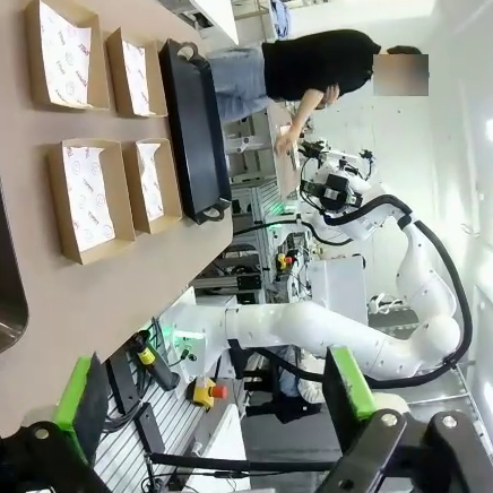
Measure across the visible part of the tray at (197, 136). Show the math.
Physical size ≈ 41.4 cm
Opposite edges: (183, 43), (208, 219)
Size in the image = √((208 − 183)² + (219 − 43)²) = 178 px
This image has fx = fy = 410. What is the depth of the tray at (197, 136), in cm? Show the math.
Depth = focal length × physical size ÷ size in the image = 410 × 41.4 ÷ 178 = 95.4 cm
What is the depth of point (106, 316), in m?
0.528
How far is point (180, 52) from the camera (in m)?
0.871
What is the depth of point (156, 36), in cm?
76.7
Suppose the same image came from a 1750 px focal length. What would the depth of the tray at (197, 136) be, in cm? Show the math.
Depth = focal length × physical size ÷ size in the image = 1750 × 41.4 ÷ 178 = 407.0 cm
